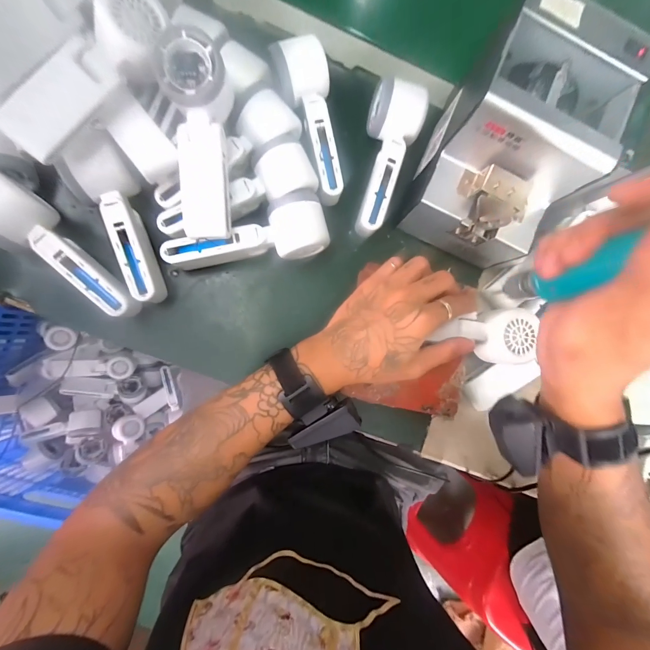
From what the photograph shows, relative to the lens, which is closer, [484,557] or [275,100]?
[275,100]

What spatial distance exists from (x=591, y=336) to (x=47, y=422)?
89.7 centimetres

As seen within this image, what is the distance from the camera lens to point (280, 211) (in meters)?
0.316

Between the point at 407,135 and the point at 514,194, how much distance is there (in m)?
0.135

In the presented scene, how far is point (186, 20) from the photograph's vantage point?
30.0cm

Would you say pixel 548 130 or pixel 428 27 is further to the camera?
pixel 428 27

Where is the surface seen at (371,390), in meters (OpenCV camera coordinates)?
(0.048, 0.068, 0.323)

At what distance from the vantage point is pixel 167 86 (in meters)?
0.262

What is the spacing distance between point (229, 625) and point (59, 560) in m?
0.124

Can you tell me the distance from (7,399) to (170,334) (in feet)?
2.056

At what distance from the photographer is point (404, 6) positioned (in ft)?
2.381

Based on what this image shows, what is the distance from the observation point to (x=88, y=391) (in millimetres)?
685

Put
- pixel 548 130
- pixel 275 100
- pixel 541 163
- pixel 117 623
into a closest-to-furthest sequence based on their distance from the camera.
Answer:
pixel 117 623 < pixel 548 130 < pixel 541 163 < pixel 275 100

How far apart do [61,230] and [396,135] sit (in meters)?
0.367

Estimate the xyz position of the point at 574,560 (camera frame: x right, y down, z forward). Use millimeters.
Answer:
(213, 201, 266)

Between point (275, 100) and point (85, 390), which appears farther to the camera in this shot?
point (85, 390)

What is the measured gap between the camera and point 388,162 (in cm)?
33.3

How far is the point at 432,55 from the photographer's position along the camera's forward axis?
0.758 m

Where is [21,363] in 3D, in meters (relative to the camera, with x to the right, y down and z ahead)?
(-0.657, 0.084, 0.674)

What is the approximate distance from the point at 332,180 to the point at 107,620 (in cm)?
39.6

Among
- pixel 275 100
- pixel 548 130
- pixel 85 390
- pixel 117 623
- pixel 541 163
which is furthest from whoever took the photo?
pixel 85 390

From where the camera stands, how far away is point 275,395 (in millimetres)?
273

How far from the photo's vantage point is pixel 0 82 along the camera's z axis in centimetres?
25.4
